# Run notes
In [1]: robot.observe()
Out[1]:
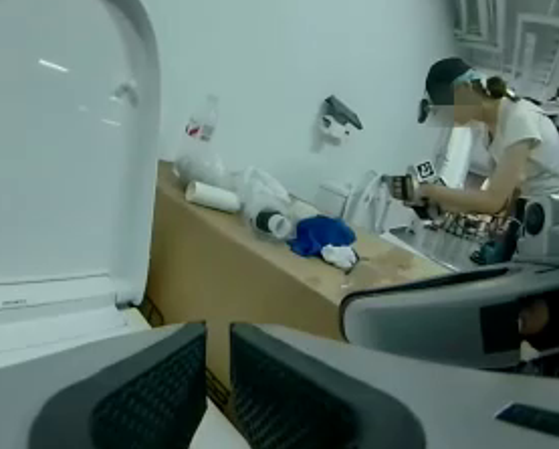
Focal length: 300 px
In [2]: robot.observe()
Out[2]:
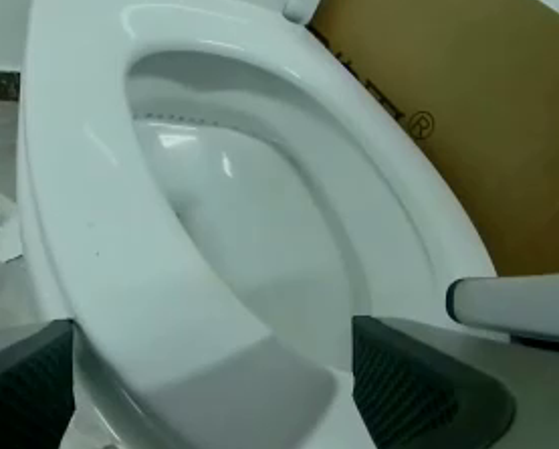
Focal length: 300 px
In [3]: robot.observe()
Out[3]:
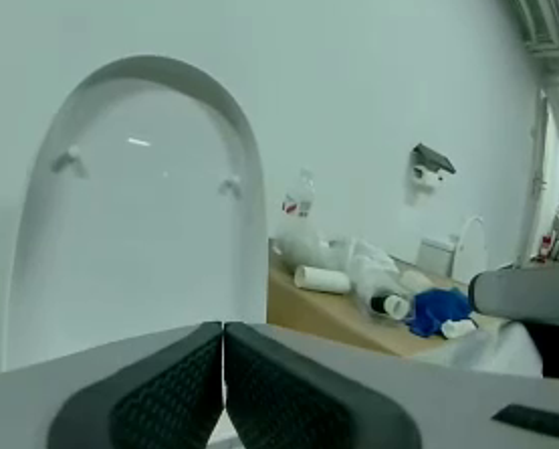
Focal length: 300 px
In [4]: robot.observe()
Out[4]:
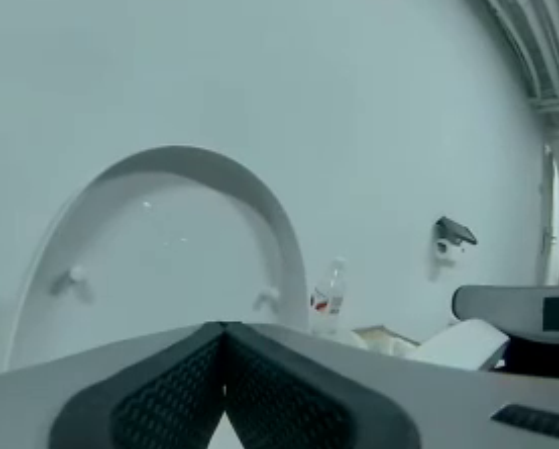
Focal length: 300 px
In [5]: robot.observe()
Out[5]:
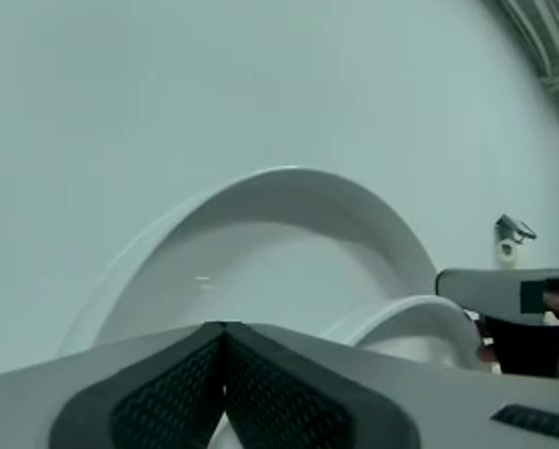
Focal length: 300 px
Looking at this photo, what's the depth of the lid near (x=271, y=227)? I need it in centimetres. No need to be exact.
21
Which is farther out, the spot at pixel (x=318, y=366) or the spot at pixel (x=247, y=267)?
spot at pixel (x=247, y=267)
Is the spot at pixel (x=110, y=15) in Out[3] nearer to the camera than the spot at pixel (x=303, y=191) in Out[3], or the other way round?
spot at pixel (x=110, y=15) in Out[3]
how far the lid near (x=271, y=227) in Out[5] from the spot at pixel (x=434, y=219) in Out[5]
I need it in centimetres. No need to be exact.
63
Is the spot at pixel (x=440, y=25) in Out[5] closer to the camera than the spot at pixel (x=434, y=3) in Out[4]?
yes
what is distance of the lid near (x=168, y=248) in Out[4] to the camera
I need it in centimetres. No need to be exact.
34
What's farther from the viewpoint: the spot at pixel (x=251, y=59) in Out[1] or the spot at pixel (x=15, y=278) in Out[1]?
spot at pixel (x=251, y=59) in Out[1]
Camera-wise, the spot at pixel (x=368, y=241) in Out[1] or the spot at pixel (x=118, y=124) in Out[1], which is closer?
spot at pixel (x=118, y=124) in Out[1]
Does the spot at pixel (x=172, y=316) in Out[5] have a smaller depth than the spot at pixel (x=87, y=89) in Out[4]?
yes
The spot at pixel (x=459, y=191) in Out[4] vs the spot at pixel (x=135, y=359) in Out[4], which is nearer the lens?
spot at pixel (x=135, y=359) in Out[4]
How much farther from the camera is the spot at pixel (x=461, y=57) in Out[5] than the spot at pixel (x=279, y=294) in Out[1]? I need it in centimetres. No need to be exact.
61
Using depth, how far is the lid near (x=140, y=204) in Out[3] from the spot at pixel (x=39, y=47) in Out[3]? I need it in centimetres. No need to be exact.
42
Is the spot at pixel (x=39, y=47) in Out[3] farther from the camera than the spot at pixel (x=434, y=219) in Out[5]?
no
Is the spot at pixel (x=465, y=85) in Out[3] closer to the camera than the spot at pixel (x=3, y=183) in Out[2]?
no
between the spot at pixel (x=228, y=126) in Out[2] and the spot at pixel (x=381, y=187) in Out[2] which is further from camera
spot at pixel (x=228, y=126) in Out[2]
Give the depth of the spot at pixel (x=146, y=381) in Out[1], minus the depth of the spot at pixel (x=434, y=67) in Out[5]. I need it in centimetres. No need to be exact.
-75
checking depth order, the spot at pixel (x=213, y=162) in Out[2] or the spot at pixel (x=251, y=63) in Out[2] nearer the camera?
spot at pixel (x=251, y=63) in Out[2]
